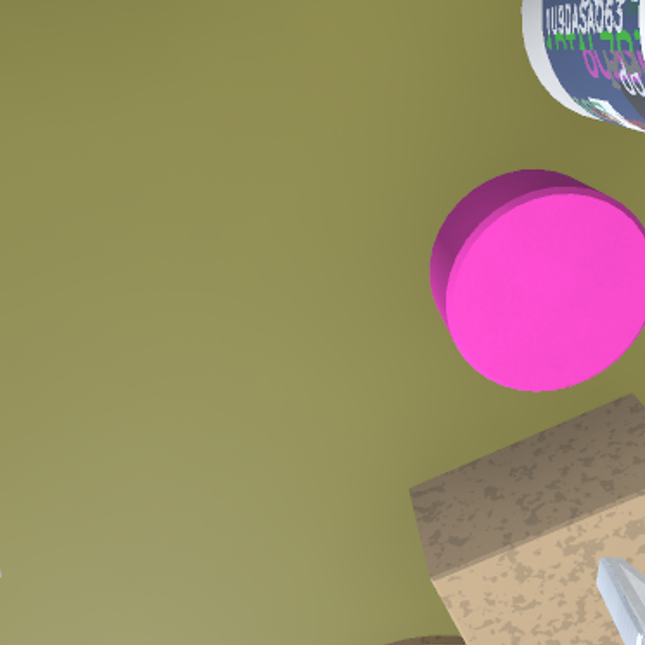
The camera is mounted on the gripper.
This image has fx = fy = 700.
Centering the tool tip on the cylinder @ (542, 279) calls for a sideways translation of 0.050 meters right.
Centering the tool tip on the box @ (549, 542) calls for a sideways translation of 0.054 meters right.
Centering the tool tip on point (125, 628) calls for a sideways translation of 0.067 meters left.
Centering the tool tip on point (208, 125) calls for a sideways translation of 0.027 meters left.
